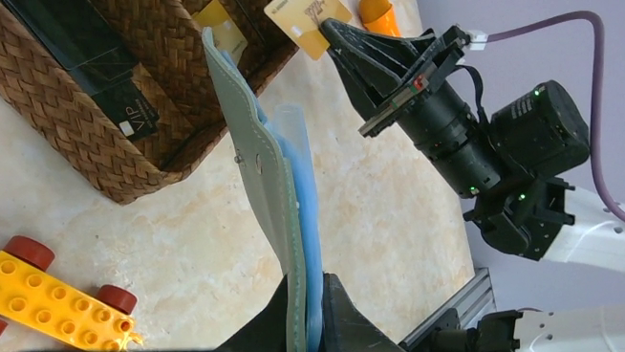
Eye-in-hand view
If you're looking at the thin flat yellowish card at (307,21) in the image and want to look at the black block at (92,57) next, which way do you shift your gaze, left or right? Left
Coming at the black block at (92,57) from the side opposite the thin flat yellowish card at (307,21): is that the left or right in the camera image? Left
